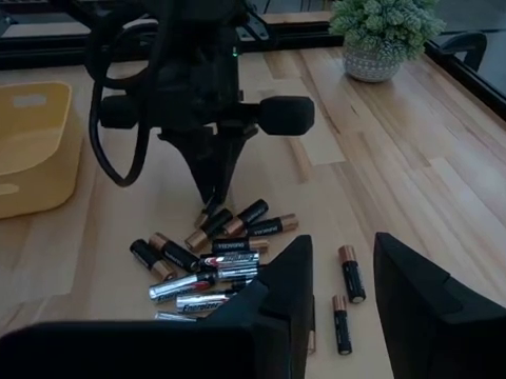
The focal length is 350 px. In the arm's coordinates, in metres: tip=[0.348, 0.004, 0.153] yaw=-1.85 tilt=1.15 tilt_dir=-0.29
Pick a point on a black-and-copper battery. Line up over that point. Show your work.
Black-and-copper battery: pixel (344, 340)
Spot straight below the gripper: below the picture
Error right in the picture ≈ 0.022 m
Error up in the picture ≈ 0.036 m
Picture right, in the arm's axes = (cos(yaw), sin(yaw)) = (cos(-1.85), sin(-1.85)) = (-0.276, -0.961)
Picture up, in the arm's axes = (-sin(yaw), cos(yaw)) = (0.961, -0.276)
Move = error right × picture right + error up × picture up = 0.022 × (-0.276, -0.961) + 0.036 × (0.961, -0.276) = (0.029, -0.031) m
Goal = tip + move = (0.348, 0.004) + (0.029, -0.031) = (0.377, -0.027) m
Distance to move = √(0.029² + (-0.031)²) = 0.042 m
Already lined up (within 0.02 m)? 0.042 ≥ 0.02, so no
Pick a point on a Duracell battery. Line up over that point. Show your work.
Duracell battery: pixel (147, 254)
Spot straight below the gripper: below the picture
Error right in the picture ≈ -0.137 m
Error up in the picture ≈ 0.102 m
Picture right, in the arm's axes = (cos(yaw), sin(yaw)) = (cos(-1.85), sin(-1.85)) = (-0.276, -0.961)
Picture up, in the arm's axes = (-sin(yaw), cos(yaw)) = (0.961, -0.276)
Move = error right × picture right + error up × picture up = -0.137 × (-0.276, -0.961) + 0.102 × (0.961, -0.276) = (0.136, 0.104) m
Goal = tip + move = (0.348, 0.004) + (0.136, 0.104) = (0.484, 0.108) m
Distance to move = √(0.136² + 0.104²) = 0.171 m
Already lined up (within 0.02 m)? 0.171 ≥ 0.02, so no
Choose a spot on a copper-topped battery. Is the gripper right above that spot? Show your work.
Copper-topped battery: pixel (210, 230)
Spot straight below the gripper: below the picture
Error right in the picture ≈ -0.090 m
Error up in the picture ≈ 0.130 m
Picture right, in the arm's axes = (cos(yaw), sin(yaw)) = (cos(-1.85), sin(-1.85)) = (-0.276, -0.961)
Picture up, in the arm's axes = (-sin(yaw), cos(yaw)) = (0.961, -0.276)
Move = error right × picture right + error up × picture up = -0.090 × (-0.276, -0.961) + 0.130 × (0.961, -0.276) = (0.150, 0.051) m
Goal = tip + move = (0.348, 0.004) + (0.150, 0.051) = (0.498, 0.055) m
Distance to move = √(0.150² + 0.051²) = 0.158 m
Lined up (within 0.02 m)? 0.158 ≥ 0.02, so no
